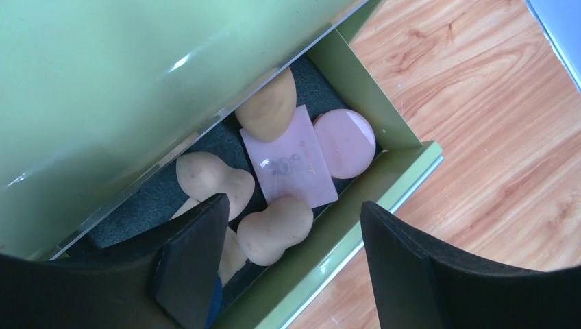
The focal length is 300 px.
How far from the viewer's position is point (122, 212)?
20.6cm

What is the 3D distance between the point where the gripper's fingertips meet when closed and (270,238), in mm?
54

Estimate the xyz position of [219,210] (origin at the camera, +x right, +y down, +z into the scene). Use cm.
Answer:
(-3.4, 1.9, 13.2)

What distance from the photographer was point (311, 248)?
20.4 centimetres

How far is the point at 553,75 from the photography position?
31.7 centimetres

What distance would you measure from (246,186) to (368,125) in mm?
108

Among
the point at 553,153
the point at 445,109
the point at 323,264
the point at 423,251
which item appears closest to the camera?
the point at 423,251

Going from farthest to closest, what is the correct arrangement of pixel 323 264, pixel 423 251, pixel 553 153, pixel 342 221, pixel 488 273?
pixel 553 153 > pixel 342 221 > pixel 323 264 > pixel 423 251 > pixel 488 273

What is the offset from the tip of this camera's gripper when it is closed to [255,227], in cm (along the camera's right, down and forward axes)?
(-2.6, 2.1, 4.6)

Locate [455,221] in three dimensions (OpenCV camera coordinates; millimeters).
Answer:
(151, 51, 278)

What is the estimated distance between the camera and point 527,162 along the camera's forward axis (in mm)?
301

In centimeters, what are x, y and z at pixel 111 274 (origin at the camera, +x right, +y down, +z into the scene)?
(-3.5, 2.0, 5.6)

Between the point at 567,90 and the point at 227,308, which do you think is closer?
the point at 227,308

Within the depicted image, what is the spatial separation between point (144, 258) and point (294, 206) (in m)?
0.13

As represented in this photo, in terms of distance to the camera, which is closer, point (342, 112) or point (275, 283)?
point (275, 283)

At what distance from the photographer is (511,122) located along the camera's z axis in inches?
11.85

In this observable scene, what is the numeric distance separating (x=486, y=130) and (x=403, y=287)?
27.0cm

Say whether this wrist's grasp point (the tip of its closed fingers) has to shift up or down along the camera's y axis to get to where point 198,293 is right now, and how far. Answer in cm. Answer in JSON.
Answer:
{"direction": "down", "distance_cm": 2.7}

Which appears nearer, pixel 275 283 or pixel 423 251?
pixel 423 251

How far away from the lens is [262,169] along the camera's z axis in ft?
0.71

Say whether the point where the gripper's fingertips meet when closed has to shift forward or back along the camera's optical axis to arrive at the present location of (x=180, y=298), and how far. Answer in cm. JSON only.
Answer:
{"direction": "back", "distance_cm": 5.9}

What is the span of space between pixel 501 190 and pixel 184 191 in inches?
11.58

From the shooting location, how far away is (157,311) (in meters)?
0.07

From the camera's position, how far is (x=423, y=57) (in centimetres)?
28.7

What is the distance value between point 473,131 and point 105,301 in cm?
32.3

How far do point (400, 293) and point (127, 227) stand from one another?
0.19m

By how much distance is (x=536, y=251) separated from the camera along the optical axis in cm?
29.3
